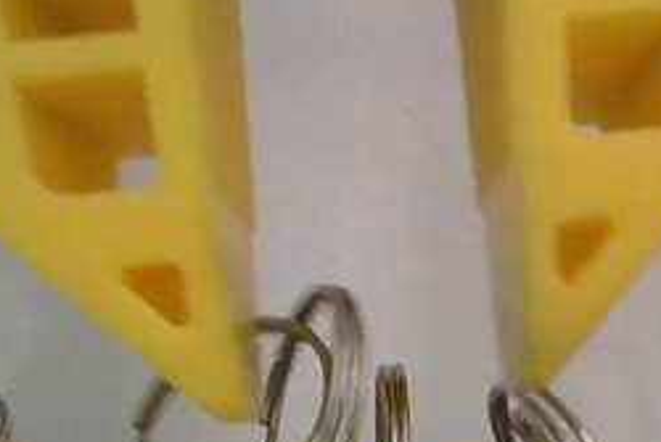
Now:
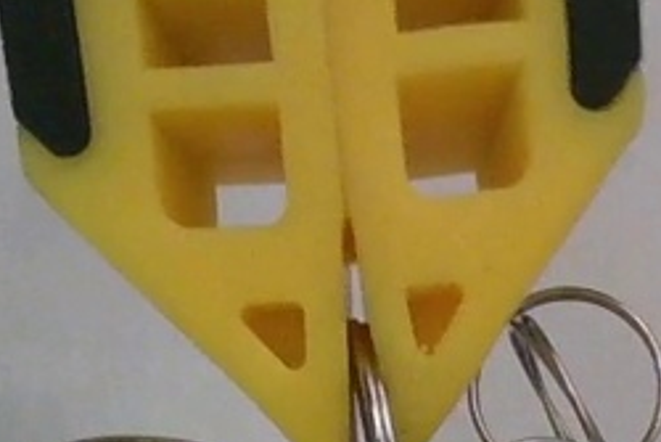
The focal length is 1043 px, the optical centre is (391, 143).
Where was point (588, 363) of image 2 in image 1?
hidden
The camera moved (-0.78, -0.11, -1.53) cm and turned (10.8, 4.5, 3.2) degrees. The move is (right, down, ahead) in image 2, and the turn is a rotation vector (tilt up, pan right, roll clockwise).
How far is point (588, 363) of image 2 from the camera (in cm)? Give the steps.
In image 1: hidden, so can't triangulate
Depth: about 34.1 cm
